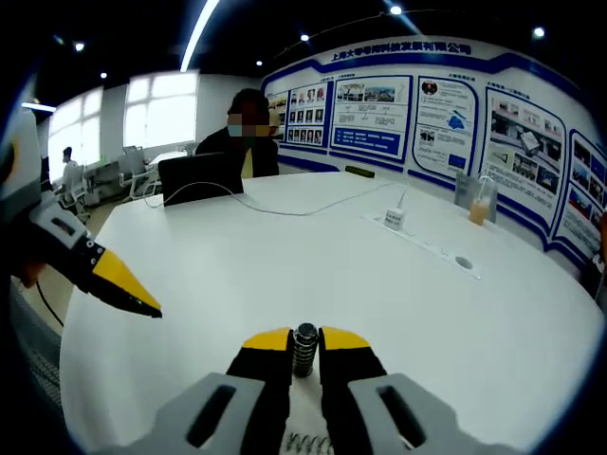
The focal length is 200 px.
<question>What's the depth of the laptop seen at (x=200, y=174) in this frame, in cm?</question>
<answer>44.1</answer>
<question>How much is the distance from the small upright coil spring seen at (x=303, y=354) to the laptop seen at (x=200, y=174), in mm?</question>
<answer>484</answer>
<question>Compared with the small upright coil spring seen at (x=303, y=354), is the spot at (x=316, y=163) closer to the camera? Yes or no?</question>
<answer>no</answer>
